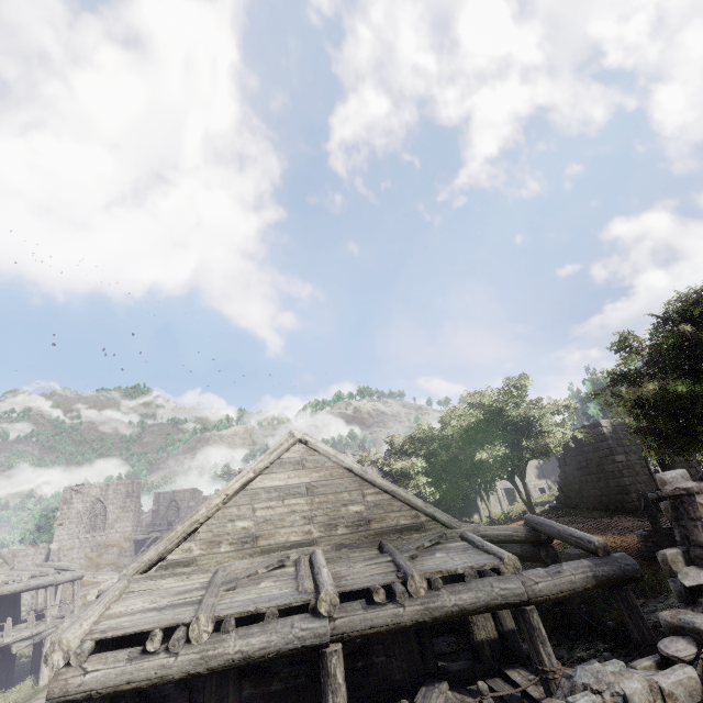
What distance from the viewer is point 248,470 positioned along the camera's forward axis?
963cm

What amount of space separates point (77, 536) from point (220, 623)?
3291 cm

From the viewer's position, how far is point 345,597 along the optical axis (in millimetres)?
8625

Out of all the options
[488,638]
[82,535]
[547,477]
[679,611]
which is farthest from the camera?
[547,477]

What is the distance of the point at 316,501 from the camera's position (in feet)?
31.7

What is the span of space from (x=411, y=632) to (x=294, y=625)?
3777 mm

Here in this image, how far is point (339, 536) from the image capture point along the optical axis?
9.40 metres

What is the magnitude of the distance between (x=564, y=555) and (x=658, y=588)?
13.5 feet

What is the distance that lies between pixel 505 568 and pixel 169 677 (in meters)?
6.67

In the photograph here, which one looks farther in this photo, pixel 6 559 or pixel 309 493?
pixel 6 559

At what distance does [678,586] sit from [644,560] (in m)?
7.50

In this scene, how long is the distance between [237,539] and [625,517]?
63.3 ft

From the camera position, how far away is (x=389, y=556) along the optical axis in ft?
27.4

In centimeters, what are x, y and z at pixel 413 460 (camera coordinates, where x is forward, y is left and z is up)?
(1986, -351, -618)

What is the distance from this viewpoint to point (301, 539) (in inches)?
364

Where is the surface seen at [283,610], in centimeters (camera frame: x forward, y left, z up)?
(816, 157, -601)

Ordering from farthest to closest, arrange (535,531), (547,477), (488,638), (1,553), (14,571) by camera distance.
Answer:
(547,477) → (1,553) → (14,571) → (535,531) → (488,638)

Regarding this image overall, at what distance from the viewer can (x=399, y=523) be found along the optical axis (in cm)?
972

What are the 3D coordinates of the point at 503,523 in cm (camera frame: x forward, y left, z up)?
(2492, -1079, -1219)

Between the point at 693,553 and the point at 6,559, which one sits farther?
the point at 6,559

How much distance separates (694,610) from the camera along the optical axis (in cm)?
607

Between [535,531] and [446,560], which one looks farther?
[535,531]

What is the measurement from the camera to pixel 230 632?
20.9 feet
